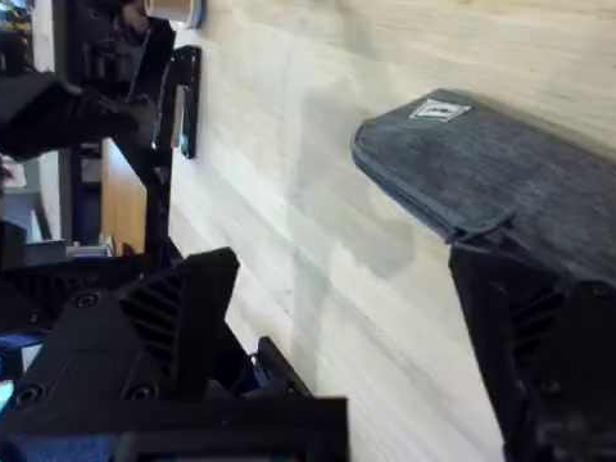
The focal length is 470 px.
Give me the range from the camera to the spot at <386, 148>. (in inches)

About 11.2 in from the camera.

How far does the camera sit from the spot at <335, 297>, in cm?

I'd say 49.7 cm.

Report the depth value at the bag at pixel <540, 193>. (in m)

Its depth is about 0.220 m.

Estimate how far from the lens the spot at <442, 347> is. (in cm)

About 37.2 cm.

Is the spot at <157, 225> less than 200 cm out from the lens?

Yes

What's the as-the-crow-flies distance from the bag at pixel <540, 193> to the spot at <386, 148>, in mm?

The distance is about 96 mm.

